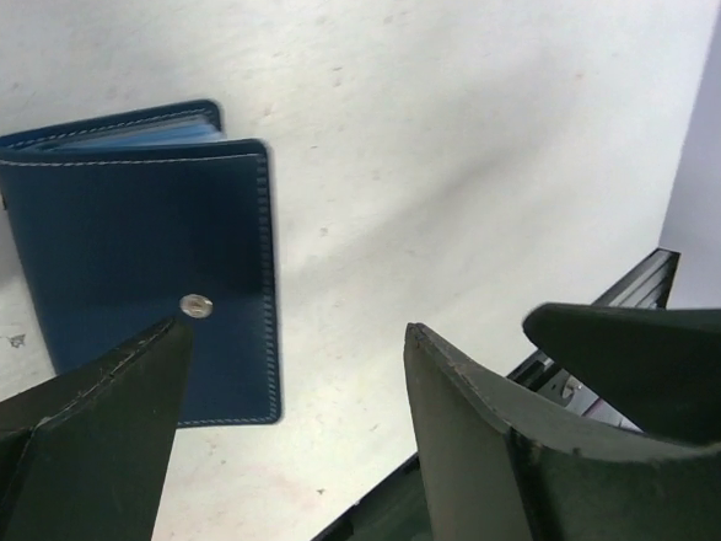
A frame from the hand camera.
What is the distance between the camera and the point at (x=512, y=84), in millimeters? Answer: 307 millimetres
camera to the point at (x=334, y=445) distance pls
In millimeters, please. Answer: 317 millimetres
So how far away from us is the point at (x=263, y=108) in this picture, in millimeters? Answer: 201 millimetres
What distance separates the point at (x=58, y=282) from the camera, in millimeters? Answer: 148 millimetres
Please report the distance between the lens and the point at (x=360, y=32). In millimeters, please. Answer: 220 millimetres
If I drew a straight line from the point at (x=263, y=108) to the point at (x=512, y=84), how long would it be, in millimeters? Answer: 168 millimetres
